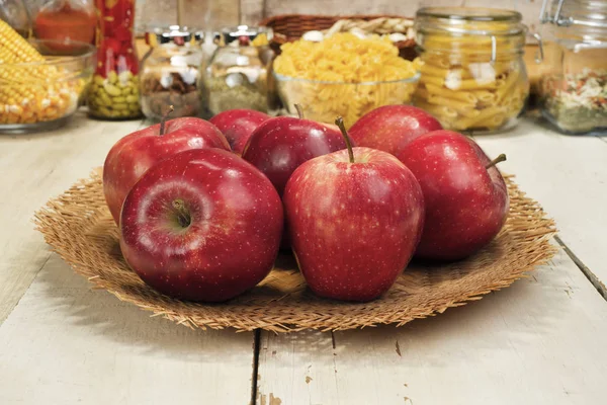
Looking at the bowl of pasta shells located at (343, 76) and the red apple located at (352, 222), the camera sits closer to the red apple.
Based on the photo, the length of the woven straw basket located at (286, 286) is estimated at 301 millimeters.
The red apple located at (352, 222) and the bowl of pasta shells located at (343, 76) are 358 millimeters apart.
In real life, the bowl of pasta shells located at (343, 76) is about 125 millimeters long.
